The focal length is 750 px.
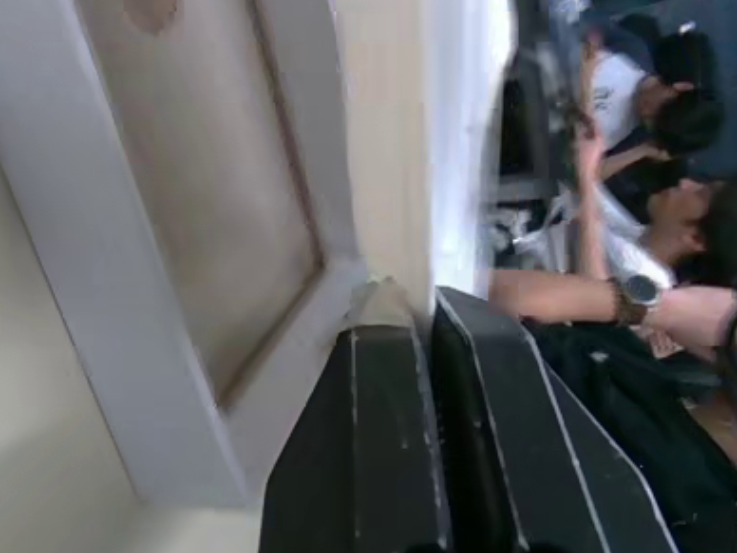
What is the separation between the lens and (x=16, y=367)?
12.2 centimetres

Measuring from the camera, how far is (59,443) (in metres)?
0.130

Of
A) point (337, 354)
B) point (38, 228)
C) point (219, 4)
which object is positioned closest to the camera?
point (337, 354)

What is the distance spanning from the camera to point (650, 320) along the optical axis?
3.254 ft

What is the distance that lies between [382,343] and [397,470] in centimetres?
1.6

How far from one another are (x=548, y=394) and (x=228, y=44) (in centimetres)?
13.7

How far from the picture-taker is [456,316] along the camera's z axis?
8.0 cm

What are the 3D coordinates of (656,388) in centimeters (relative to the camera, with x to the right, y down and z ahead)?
(37.3, 14.6, 99.1)

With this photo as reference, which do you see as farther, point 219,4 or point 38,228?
point 219,4

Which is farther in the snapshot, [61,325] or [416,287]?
[61,325]

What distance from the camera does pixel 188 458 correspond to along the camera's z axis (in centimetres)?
15.0

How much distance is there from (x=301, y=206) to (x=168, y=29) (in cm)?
6.9

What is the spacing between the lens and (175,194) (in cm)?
16.0

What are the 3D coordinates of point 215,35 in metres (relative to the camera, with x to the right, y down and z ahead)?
(-0.036, -0.057, 0.175)

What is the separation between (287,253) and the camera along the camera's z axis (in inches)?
8.23

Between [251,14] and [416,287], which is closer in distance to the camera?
[416,287]

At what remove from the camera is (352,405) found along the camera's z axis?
68mm

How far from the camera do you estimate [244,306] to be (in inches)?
7.44

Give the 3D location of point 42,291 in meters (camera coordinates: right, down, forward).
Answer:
(-0.056, 0.003, 0.126)

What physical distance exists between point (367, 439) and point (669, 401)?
1.014 metres

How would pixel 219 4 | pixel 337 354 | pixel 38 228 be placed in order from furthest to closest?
1. pixel 219 4
2. pixel 38 228
3. pixel 337 354

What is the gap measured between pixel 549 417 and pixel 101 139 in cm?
8.6

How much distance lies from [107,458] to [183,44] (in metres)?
0.090
